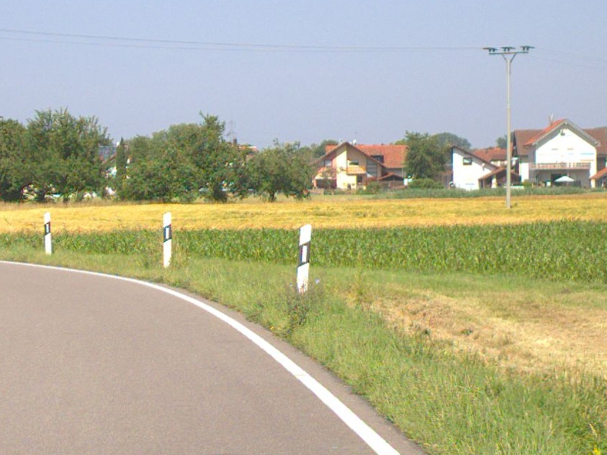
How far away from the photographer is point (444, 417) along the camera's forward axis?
1466cm

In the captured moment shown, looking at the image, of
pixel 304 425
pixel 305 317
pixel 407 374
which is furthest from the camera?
pixel 305 317

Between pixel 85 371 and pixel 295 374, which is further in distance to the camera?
pixel 85 371

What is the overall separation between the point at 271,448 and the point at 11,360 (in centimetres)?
868

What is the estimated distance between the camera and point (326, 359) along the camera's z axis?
21024mm

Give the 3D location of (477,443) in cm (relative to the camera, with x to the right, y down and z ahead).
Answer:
(94, 115, 1330)

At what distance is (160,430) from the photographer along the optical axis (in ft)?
50.7

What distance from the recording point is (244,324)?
2665 cm

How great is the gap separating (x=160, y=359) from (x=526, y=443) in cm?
993

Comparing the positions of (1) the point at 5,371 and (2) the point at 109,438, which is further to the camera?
(1) the point at 5,371

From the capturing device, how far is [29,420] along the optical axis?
646 inches

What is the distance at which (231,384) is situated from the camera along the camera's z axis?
18876 millimetres

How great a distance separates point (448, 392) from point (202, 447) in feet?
6.35

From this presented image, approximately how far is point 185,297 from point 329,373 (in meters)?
13.2

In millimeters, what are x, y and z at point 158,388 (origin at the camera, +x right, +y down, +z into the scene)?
(-1108, 1218, 18743)

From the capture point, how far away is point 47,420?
54.1ft

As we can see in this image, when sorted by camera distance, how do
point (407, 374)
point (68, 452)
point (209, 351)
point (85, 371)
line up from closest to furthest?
point (68, 452), point (407, 374), point (85, 371), point (209, 351)

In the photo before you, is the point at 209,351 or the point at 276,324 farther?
the point at 276,324

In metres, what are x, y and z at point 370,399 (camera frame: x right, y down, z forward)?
(0.47, 1.19, 17.26)

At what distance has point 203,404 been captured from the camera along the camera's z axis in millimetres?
17128

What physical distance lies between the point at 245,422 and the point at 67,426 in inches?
45.4

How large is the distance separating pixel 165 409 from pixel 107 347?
271 inches

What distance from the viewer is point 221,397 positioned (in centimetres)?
1773
